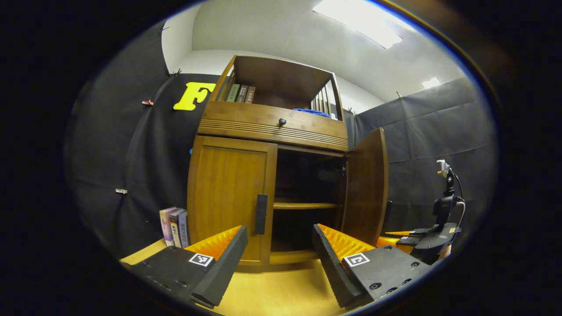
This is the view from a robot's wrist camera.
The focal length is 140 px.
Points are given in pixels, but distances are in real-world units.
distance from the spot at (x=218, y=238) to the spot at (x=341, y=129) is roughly 57.1 centimetres
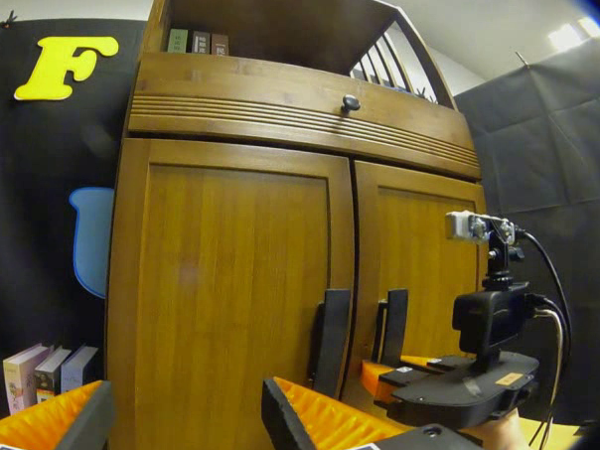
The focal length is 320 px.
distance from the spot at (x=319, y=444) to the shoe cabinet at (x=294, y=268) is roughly 27.7 centimetres
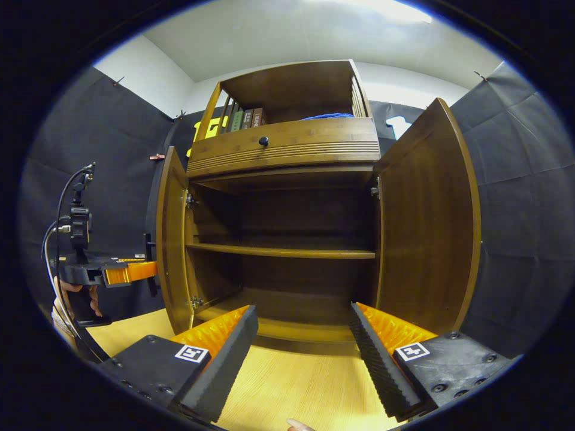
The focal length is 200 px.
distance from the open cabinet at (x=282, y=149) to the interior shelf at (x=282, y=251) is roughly 27.5 centimetres
